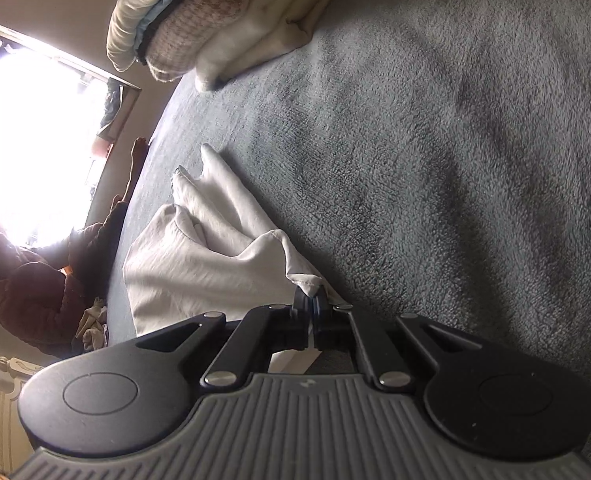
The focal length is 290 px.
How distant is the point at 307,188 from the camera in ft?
0.637

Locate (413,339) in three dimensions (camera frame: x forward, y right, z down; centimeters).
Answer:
(7.4, 3.2, 2.8)

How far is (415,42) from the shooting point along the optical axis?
0.506 ft

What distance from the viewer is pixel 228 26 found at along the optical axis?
0.247 meters

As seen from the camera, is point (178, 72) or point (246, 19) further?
point (178, 72)

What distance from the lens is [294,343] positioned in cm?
9.8

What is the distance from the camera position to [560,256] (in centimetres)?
7.6

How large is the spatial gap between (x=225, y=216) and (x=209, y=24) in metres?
0.210

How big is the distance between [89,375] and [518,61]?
0.695ft

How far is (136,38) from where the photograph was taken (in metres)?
0.269

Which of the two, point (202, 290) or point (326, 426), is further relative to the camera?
point (202, 290)

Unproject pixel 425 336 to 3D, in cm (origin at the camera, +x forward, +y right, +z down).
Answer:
(7.4, 3.6, 2.7)

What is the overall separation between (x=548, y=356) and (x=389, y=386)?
0.237 feet

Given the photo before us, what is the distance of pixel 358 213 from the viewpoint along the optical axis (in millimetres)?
157

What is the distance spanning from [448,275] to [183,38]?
0.349m

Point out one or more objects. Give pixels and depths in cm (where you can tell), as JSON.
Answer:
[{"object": "blanket", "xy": [421, 158], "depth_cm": 13.5}, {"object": "bright window", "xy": [38, 138]}, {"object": "white garment", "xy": [192, 257]}]

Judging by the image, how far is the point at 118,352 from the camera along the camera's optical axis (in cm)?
6.4

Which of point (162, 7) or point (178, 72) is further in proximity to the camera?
point (178, 72)
